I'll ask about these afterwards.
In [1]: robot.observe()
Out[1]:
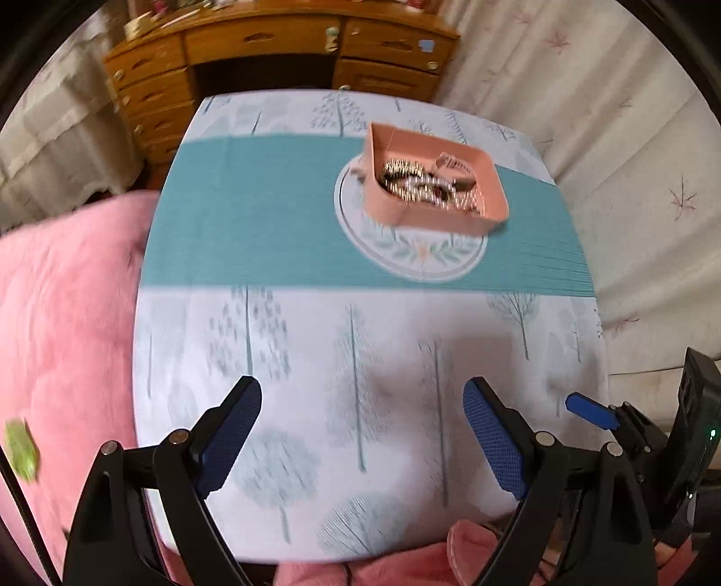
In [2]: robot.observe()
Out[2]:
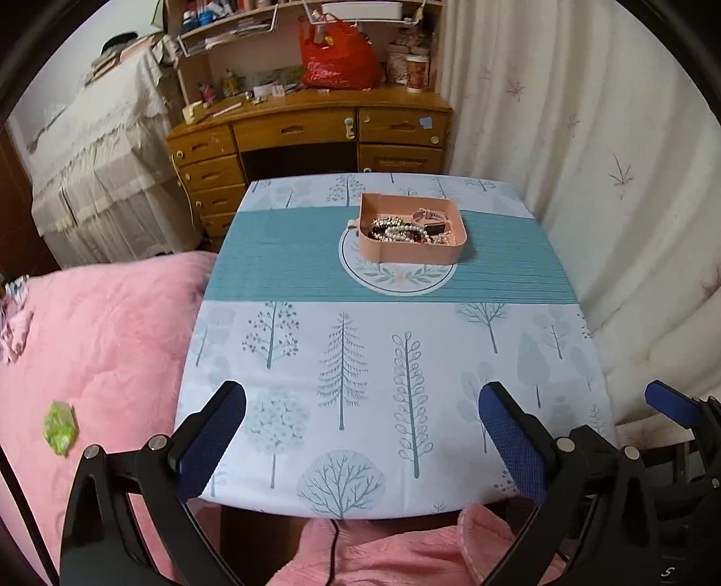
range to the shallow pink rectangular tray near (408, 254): 16.8in
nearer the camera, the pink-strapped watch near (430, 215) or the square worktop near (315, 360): the square worktop
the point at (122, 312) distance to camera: 21.8in
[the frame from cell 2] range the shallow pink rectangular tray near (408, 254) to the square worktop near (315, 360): 8.4in
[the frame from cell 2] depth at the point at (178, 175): 38.7in
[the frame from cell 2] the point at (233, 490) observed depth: 10.2in
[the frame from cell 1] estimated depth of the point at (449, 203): 12.9in
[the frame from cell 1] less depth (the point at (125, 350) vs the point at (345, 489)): the point at (345, 489)
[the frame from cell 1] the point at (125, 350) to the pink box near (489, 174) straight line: 25.6in
